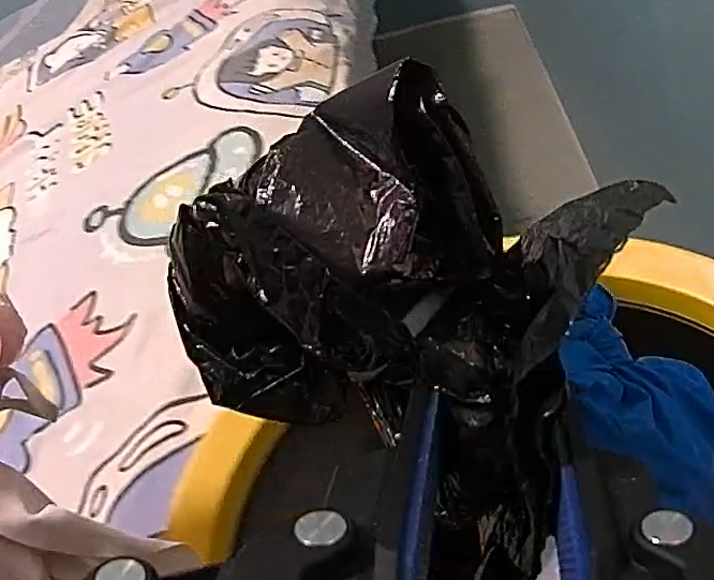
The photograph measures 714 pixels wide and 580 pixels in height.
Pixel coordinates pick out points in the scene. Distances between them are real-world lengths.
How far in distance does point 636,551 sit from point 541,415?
3.5 cm

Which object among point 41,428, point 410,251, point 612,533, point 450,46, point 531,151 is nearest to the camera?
point 612,533

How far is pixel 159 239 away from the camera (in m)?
0.505

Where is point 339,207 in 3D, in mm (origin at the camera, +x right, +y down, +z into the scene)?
(-3, -15, 121)

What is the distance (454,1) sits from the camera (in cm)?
166.6

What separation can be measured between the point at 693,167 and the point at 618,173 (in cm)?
34.5

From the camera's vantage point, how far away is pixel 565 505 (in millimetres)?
87

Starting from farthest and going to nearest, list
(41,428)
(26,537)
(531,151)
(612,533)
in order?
(531,151)
(41,428)
(26,537)
(612,533)

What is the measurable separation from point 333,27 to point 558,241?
74.8 centimetres

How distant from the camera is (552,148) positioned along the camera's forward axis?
1.186 m

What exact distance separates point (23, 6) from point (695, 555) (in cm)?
210.1

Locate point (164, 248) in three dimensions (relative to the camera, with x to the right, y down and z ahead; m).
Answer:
(-0.150, -0.030, 0.496)

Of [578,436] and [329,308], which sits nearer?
[578,436]

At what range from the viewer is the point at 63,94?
837 mm

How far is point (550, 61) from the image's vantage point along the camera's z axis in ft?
4.207

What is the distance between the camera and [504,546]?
0.388 ft

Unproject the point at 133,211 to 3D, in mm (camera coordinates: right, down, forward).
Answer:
(-197, -64, 552)

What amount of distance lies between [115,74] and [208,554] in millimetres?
745

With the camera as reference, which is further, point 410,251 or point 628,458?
point 410,251

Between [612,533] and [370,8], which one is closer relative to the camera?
[612,533]

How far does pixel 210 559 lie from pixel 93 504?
0.148 meters

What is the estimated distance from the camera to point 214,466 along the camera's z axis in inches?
10.19

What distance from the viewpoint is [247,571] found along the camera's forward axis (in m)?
0.076
